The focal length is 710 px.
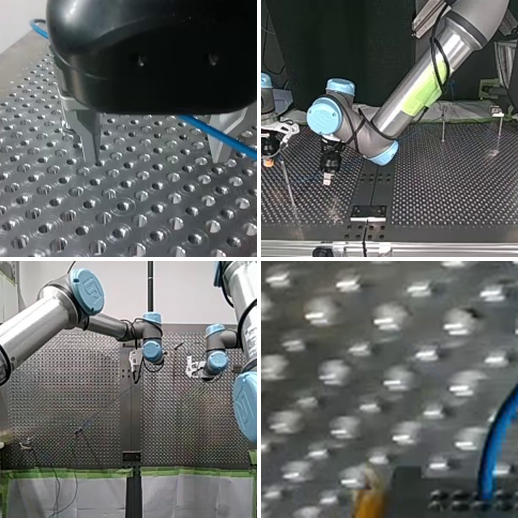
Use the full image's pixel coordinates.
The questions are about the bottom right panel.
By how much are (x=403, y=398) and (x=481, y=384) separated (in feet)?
0.082

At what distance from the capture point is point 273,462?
0.244 meters

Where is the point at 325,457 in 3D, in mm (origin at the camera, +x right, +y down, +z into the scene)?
(-21, 22, 237)

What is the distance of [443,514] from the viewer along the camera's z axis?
0.115 meters

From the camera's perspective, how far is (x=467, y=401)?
209 millimetres

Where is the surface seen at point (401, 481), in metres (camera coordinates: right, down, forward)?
(0.002, 0.016, 0.125)

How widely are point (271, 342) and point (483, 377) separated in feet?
0.210

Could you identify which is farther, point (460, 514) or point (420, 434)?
point (420, 434)

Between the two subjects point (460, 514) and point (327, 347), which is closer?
point (460, 514)

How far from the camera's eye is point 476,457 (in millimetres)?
219

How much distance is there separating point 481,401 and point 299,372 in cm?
5.6

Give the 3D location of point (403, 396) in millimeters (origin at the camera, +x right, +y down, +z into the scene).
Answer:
(4, 2, 215)

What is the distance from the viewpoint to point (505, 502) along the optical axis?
0.378 feet

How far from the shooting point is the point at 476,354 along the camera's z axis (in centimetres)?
19.9

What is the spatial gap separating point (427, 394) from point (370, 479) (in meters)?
0.041

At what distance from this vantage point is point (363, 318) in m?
0.204

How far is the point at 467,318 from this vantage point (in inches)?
7.64

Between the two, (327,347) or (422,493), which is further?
(327,347)

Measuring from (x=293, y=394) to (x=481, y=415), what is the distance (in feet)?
0.195

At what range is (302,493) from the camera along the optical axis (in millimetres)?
249

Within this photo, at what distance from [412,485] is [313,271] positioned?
9.5 cm
